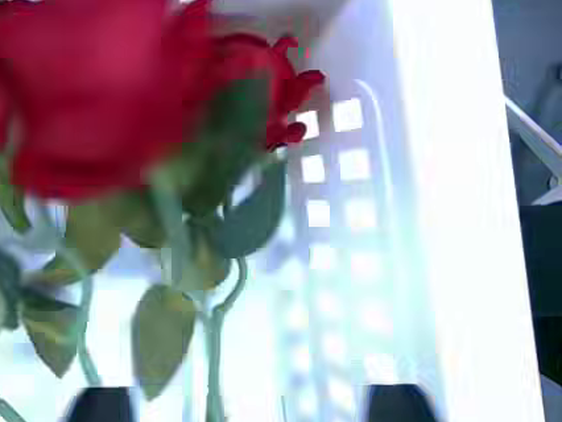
width of the broad green leaf at (162, 329) in scene (centimeters) ... 3.0
dist the broad green leaf at (162, 329) to the red flower at (99, 85) (centimeters) ... 16.6
the red flower at (99, 85) camera distance (centimeters) ... 15.5
